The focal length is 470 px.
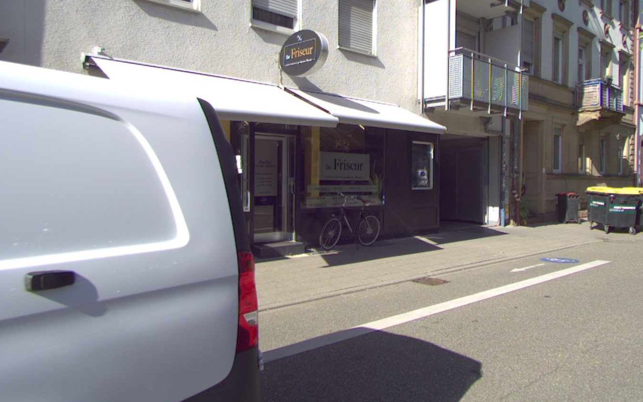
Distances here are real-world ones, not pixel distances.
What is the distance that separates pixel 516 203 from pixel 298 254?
29.9 ft

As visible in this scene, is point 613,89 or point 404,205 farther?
point 613,89

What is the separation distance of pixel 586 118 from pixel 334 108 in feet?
45.4

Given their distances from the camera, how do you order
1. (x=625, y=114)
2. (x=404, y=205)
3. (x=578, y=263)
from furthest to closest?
(x=625, y=114), (x=404, y=205), (x=578, y=263)

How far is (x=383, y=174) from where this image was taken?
37.6 feet

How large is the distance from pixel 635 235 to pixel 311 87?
10.6 metres

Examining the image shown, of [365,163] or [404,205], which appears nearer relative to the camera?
[365,163]

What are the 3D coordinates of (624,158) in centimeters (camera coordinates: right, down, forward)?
(1444, -196, 2247)

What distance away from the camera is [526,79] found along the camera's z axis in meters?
12.9

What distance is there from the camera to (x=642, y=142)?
2331cm

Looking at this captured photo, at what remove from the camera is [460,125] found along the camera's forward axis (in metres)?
13.3

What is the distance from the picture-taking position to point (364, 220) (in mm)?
10214

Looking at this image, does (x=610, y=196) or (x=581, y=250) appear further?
(x=610, y=196)

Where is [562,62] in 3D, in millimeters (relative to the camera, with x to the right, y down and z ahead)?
(9298, -5123, 17919)

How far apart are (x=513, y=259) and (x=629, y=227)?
8.20 metres

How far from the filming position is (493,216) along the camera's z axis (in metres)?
15.1

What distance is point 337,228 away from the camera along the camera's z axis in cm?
990

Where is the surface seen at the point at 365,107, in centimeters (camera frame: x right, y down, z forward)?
(91, -181, 945)

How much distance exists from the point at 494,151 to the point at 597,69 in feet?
27.3

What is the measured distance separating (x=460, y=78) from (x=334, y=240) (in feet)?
15.7

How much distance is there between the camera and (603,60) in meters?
19.8

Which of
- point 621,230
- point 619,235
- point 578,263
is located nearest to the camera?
point 578,263

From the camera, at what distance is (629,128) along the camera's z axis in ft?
72.5
